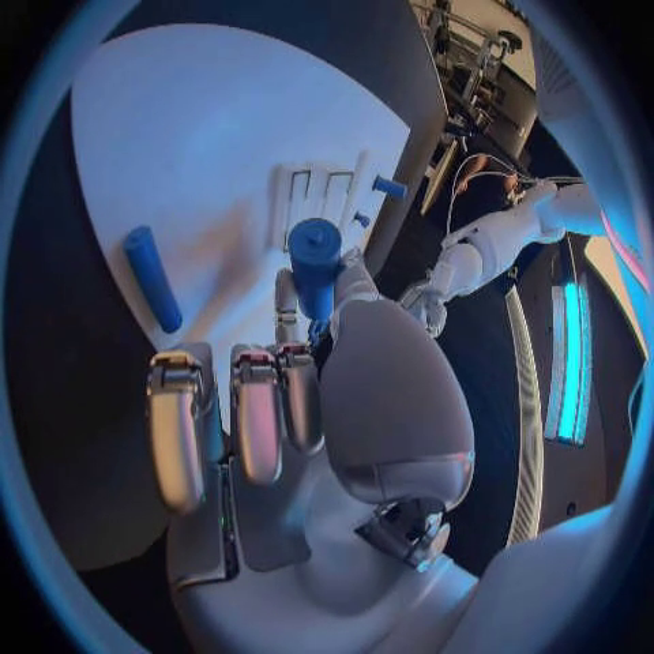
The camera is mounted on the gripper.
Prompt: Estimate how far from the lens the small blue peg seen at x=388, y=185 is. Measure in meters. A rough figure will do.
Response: Looks like 0.21 m.

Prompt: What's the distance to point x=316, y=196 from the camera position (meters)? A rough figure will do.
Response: Roughly 0.13 m.

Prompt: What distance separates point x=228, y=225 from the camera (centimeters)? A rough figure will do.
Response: Somewhere near 10 cm.

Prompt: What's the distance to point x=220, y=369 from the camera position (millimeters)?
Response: About 171 mm from the camera.

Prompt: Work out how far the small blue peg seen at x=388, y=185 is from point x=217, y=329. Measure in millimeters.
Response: Roughly 248 mm in a straight line.

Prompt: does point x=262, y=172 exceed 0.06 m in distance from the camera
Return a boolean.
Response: true

